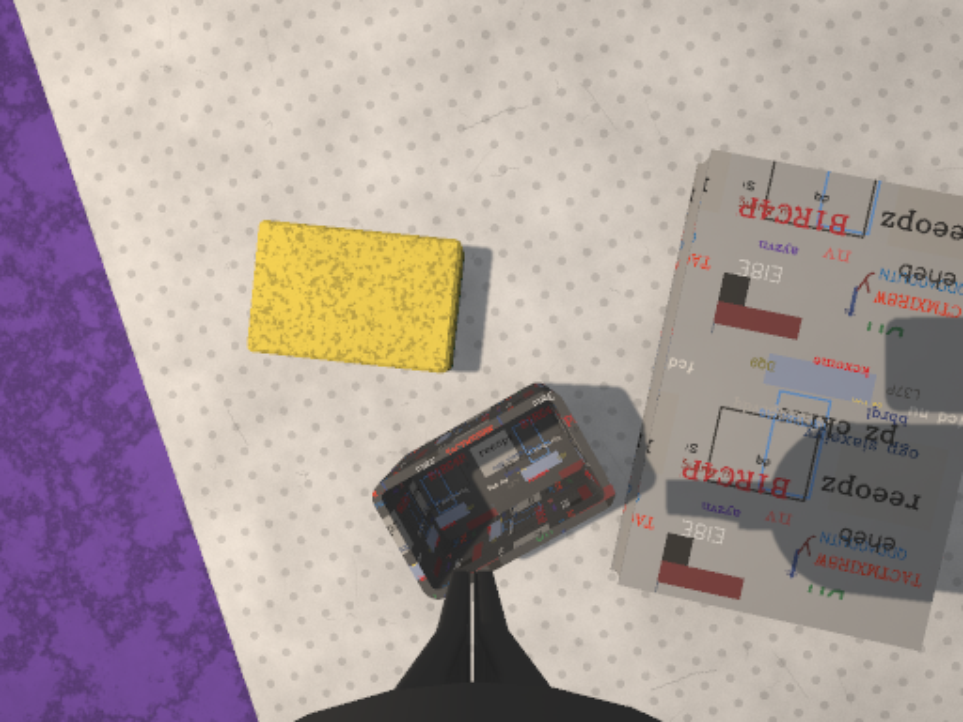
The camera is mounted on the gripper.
What offset, measured in the gripper's frame, separates the fingertips from the book at [804, 403]? Answer in mm.
178 mm to the right, 45 mm up and 126 mm forward to get there.

What offset, measured in the gripper's frame, separates the fingertips from the sponge at [356, 296]? Answer in mm.
62 mm to the left, 103 mm up and 130 mm forward to get there.

What offset, measured in the gripper's frame, separates the fingertips from the surface at [412, 204]? Answer in mm.
35 mm to the left, 161 mm up and 153 mm forward to get there.

Which is closer to the manipulator's fingertips, the surface at [839, 534] or the surface at [505, 585]?
It's the surface at [505, 585].

Sideways, where's the bin at [491, 489] compared to the fingertips? Answer in mm.
Probably 12 mm to the right.

After going 200 mm forward, am I still short of the bin at [491, 489]? Return a boolean.
false

